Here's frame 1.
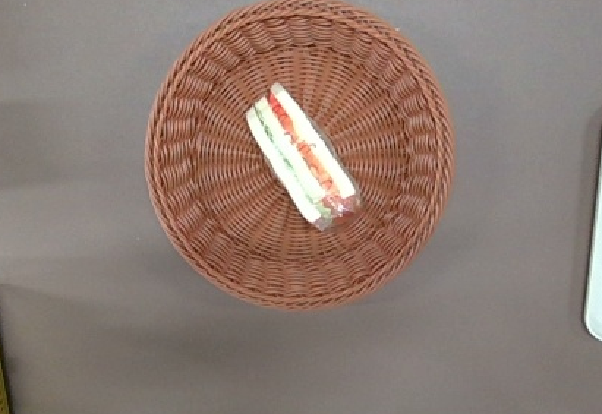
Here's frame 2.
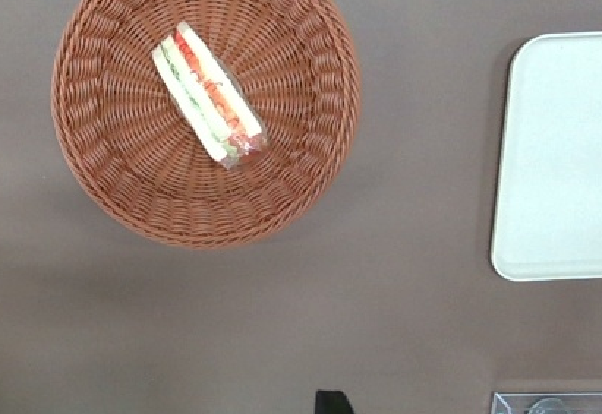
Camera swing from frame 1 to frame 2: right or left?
right
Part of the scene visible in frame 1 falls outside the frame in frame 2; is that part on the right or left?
left
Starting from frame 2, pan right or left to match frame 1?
left
